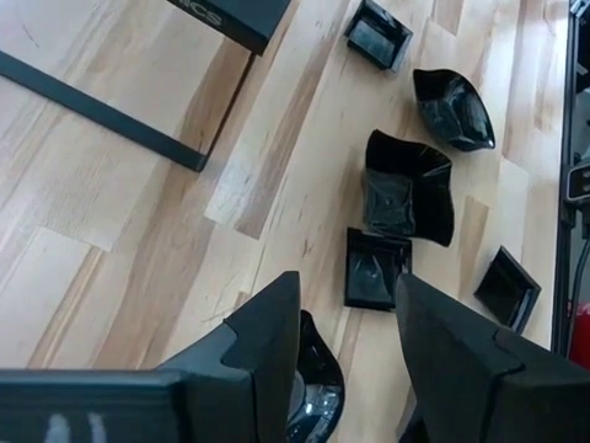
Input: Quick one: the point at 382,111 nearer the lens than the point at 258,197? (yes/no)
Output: No.
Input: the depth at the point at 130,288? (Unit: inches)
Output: 10.3
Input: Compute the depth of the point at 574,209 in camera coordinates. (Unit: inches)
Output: 17.0
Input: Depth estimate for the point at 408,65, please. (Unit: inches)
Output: 16.1
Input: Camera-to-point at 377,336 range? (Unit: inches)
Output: 12.4
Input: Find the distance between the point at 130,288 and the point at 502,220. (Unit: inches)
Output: 13.8
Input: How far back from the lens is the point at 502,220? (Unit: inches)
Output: 15.7
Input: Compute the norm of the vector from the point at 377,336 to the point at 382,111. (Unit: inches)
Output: 8.2
